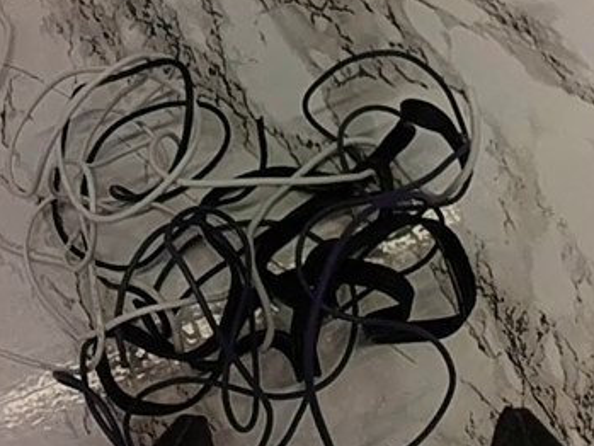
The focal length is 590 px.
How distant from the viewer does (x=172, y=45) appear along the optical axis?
0.209 meters

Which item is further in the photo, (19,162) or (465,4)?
(465,4)

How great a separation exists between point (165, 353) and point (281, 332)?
0.124 feet

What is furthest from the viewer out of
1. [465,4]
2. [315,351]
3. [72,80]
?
[465,4]

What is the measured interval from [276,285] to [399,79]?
0.301ft

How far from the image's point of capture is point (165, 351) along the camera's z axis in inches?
7.16

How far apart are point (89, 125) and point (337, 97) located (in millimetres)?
91

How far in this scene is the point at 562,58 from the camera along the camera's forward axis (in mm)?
224

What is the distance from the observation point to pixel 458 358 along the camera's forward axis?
19.6 centimetres

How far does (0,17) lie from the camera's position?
20.3 centimetres

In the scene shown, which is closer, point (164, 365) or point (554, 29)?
point (164, 365)

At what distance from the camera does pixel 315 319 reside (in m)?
0.166

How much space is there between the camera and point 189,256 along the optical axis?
195 mm

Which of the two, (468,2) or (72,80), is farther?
(468,2)

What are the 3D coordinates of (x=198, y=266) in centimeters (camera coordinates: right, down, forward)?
(-3.3, 1.5, 19.4)

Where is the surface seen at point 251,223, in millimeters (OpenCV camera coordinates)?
(-15, 0, 196)

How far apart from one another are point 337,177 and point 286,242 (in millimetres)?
28

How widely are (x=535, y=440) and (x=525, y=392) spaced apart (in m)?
0.125

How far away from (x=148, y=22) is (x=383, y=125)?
97 mm

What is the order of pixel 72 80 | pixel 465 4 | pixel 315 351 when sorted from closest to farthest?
pixel 315 351, pixel 72 80, pixel 465 4

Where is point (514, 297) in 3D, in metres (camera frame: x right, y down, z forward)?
(0.078, 0.028, 0.202)

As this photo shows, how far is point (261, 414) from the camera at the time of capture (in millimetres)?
187

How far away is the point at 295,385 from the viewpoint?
0.189 meters
